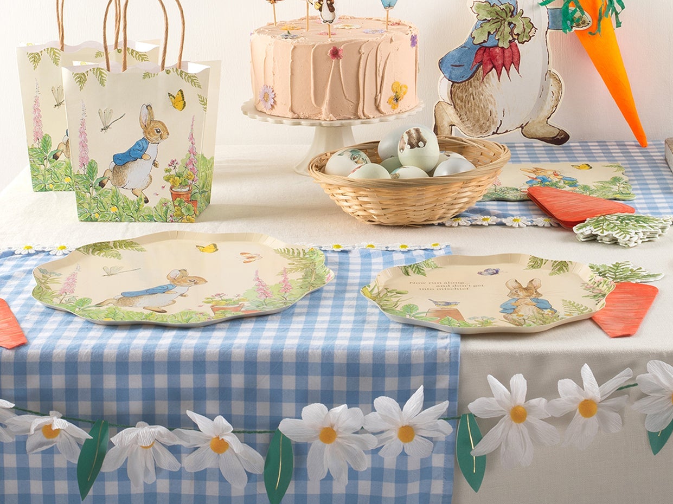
What depth does the camera see the wicker basket at? Reply in plain English.
=> Estimated at 1.38 m.
How far away does the cake stand sit from the point where this was shot? Reply in plain English.
=> About 1.57 m from the camera.
does point x=41, y=195 exceed 2 m in distance from the camera
=> nope
How far apart, point to point, are the cake stand near x=324, y=129 and the wicker basket near x=414, y=191? Reply in plain English.
=> I get 0.23 m.
Which is the more distant of point x=48, y=31 and the party gift bag near x=142, y=131? Reply in plain English.
=> It would be point x=48, y=31.
Would you say point x=551, y=353 is behind point x=87, y=75, depth-wise, from the camera's view?
=> nope
Quick check: how far is the party gift bag near x=142, y=131 from point x=87, y=75? Reply in plain English.
=> The distance is about 0.08 m.
I want to know how far point x=551, y=353 is from point x=48, y=31. Reply in plain English.
=> It comes to 0.80 m.
